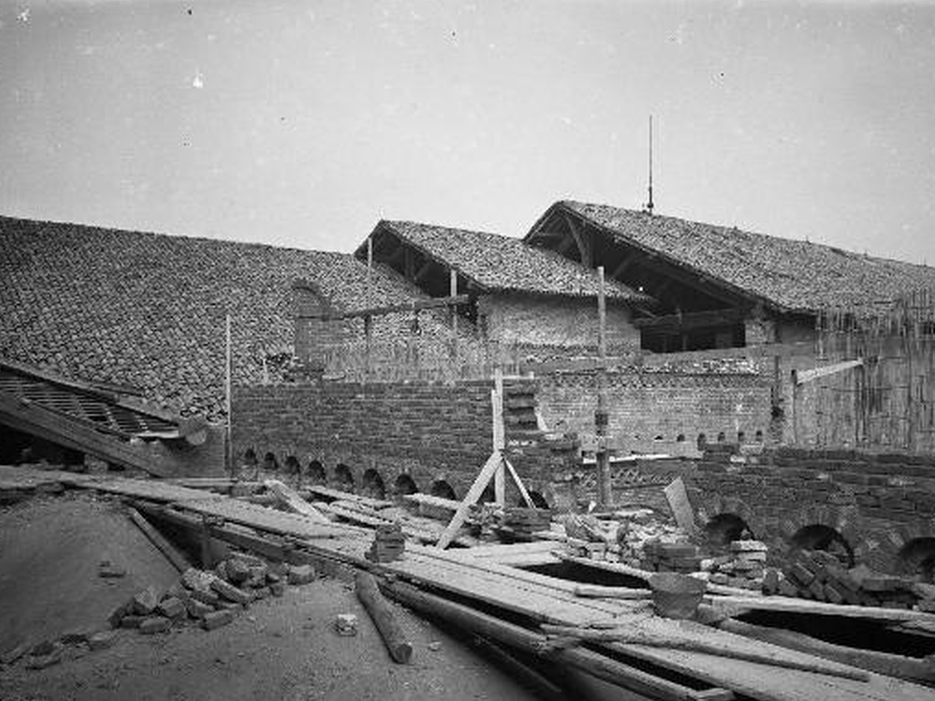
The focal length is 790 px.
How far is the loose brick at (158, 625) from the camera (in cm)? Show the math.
Endpoints: (138, 627), (173, 622)
Real size ~ 22.5 cm
Apparent size = sqrt((173 - 138)**2 + (627 - 622)**2) = 35 px
Depth = focal length * real size / apparent size = 790 * 22.5 / 35 = 507.9 cm
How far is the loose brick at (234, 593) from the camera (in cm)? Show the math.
Endpoints: (211, 582), (250, 602)
Real size ~ 30.5 cm
Apparent size = sqrt((250 - 211)**2 + (602 - 582)**2) = 44 px
Depth = focal length * real size / apparent size = 790 * 30.5 / 44 = 547.6 cm
